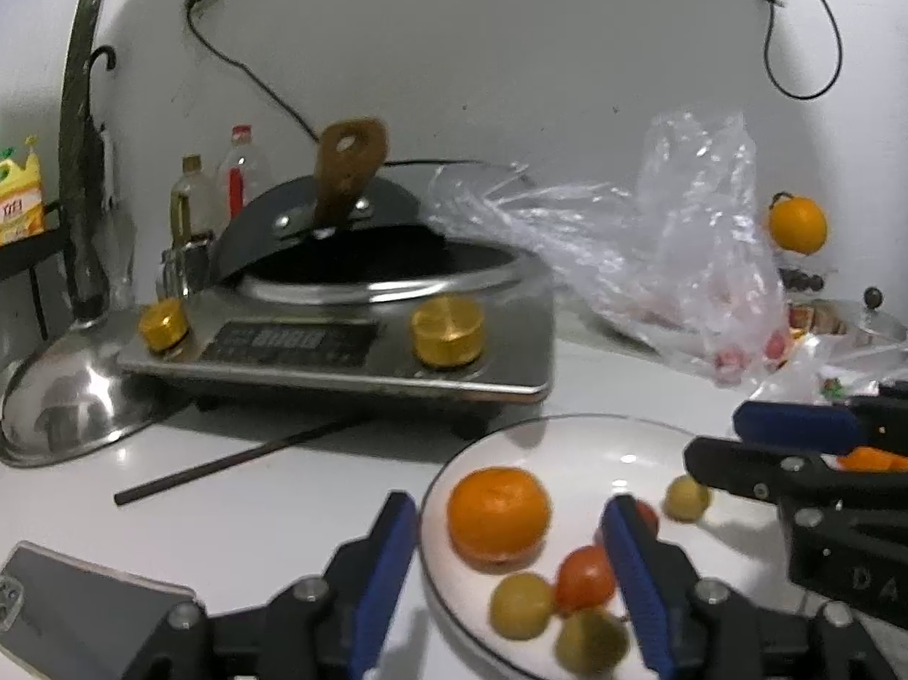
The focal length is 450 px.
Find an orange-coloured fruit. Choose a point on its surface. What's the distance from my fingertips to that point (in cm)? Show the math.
Where the fingertips would meet: pixel (505, 508), depth ≈ 13.1 cm
Orange-coloured fruit: pixel (499, 509), depth ≈ 17.0 cm
Forward = object depth − fingertip depth = 17.0 − 13.1 = 3.9 cm
Right of the fingertips ≈ -0.2 cm
Down from the fingertips ≈ 1.0 cm
Total distance = √(forward² + right² + down²) = √(3.9² + (-0.2)² + 1.0²) = 4.0 cm
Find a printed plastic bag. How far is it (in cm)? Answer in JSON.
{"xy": [673, 262], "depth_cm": 38.2}
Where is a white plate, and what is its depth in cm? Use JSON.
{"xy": [588, 460], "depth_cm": 25.2}
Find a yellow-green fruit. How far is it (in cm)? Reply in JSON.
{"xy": [523, 598], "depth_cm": 14.8}
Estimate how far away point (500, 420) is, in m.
0.318
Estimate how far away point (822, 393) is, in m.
0.307
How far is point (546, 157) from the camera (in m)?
0.606
